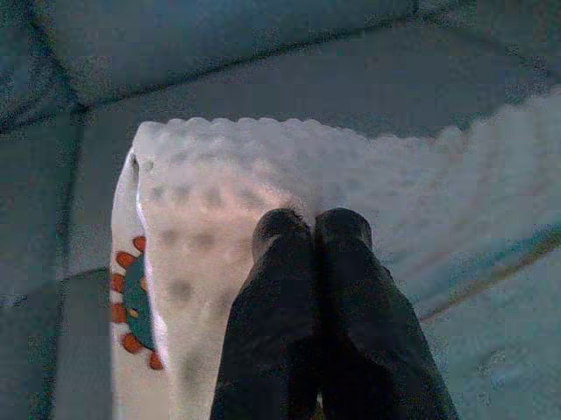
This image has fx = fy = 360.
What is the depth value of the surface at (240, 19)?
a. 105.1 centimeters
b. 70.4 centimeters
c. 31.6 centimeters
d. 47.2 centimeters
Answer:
d
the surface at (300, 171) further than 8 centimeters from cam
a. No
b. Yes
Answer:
b
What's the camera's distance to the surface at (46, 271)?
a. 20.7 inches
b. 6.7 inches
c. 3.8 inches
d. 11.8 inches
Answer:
d
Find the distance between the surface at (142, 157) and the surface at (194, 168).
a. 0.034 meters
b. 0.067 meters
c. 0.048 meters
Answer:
a
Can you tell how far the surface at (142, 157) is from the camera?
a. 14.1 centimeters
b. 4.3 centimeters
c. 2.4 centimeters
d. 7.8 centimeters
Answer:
a
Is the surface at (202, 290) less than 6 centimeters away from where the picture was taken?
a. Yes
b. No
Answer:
b
